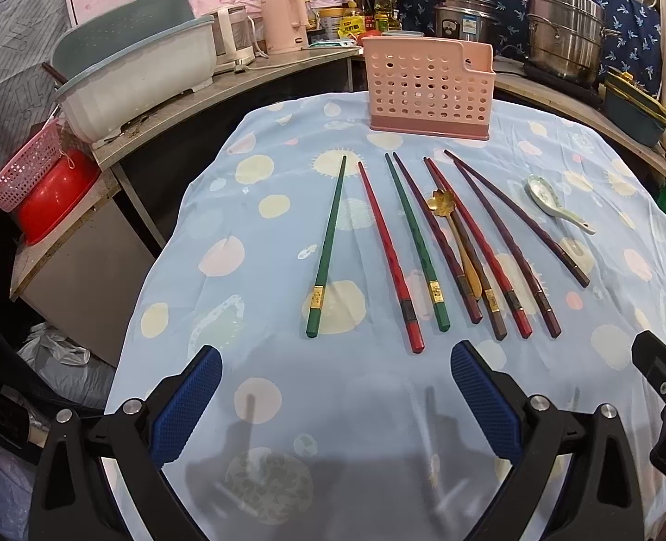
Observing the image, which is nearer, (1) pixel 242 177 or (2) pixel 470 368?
(2) pixel 470 368

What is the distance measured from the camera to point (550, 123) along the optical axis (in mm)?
353

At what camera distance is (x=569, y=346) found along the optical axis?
0.16m

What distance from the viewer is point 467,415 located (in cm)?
14.5

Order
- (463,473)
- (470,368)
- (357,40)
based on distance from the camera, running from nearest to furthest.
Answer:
1. (470,368)
2. (463,473)
3. (357,40)

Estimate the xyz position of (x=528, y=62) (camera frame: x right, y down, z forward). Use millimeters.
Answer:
(641, -673, 575)

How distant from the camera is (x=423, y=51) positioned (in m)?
0.28

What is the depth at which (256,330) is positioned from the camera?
0.655 feet

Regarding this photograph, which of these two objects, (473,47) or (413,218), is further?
(473,47)

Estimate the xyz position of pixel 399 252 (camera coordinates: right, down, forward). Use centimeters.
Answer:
(5.6, -1.5, 23.5)

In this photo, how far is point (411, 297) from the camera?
0.21m

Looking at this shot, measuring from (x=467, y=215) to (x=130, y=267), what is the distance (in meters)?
0.68

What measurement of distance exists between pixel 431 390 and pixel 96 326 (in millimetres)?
746

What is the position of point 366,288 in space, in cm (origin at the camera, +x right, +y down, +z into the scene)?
(2.6, 1.4, 21.6)

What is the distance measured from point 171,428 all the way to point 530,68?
1.04m

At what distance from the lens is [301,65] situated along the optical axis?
573 mm

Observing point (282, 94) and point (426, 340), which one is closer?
point (426, 340)

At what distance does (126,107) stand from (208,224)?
43.8 cm

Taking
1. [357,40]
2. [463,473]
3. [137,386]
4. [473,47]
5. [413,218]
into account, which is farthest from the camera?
[357,40]

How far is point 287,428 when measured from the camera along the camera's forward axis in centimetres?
15.2

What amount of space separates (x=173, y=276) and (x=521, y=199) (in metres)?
0.37

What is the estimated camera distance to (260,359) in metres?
0.18

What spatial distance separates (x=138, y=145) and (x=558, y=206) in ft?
2.12
